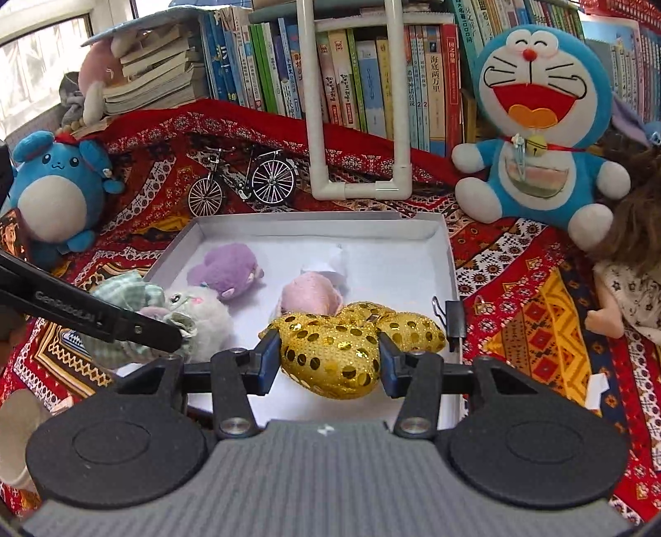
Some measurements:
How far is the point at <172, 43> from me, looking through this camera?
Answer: 0.333 m
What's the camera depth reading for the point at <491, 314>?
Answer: 0.234 m
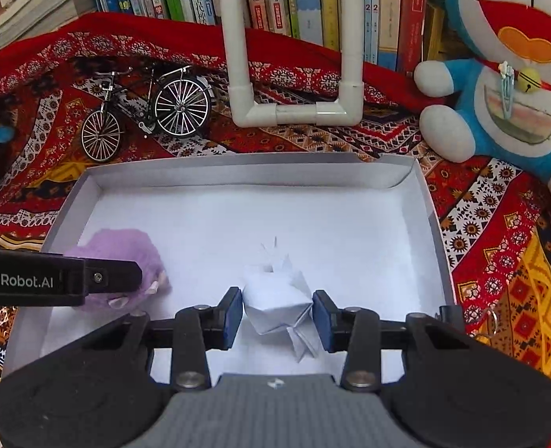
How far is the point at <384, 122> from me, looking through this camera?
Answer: 0.271 m
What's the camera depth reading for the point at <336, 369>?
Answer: 0.152 m
